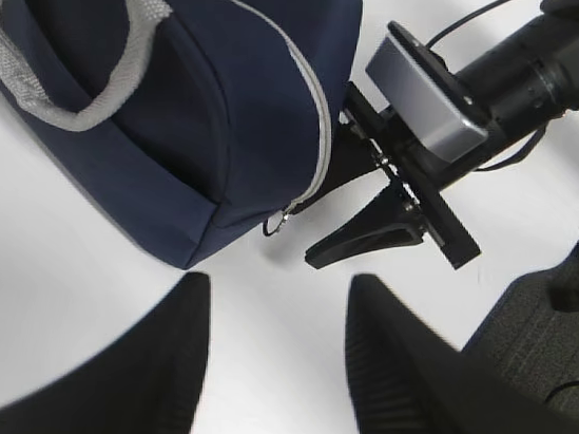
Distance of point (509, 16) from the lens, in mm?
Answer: 479
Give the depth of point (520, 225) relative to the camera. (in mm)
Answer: 423
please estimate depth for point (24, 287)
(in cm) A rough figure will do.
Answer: 31
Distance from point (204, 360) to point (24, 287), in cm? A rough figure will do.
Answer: 24
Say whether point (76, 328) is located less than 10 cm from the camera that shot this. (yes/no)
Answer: no
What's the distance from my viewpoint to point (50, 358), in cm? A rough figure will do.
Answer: 30
